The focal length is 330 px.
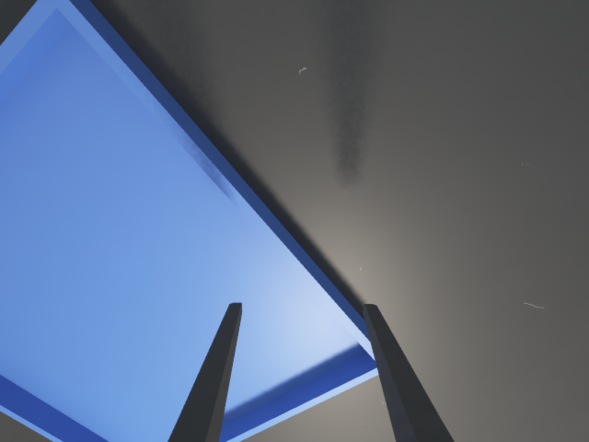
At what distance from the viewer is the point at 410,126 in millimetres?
169

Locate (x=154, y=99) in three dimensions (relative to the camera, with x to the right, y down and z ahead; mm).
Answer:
(-63, -54, 146)

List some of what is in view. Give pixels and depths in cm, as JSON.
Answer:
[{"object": "tray", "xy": [142, 254], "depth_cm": 20.0}]

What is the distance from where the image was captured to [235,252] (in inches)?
7.84

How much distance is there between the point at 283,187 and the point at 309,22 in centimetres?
8.1

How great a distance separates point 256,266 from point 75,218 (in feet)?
0.354

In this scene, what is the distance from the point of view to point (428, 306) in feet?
0.721

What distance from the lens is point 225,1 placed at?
0.146m

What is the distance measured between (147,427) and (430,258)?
10.39 inches

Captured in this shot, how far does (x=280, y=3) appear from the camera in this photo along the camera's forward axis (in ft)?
0.481

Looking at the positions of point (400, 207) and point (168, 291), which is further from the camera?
point (168, 291)

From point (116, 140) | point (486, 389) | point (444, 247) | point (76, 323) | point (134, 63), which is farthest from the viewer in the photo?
point (486, 389)

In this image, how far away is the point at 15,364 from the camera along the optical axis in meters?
0.242

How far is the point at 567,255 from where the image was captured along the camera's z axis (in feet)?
0.663

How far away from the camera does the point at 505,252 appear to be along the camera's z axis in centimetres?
20.1

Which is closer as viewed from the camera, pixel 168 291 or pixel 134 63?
pixel 134 63

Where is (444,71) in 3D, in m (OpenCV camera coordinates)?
(0.073, -0.072, 0.158)

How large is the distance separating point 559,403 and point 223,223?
299 millimetres
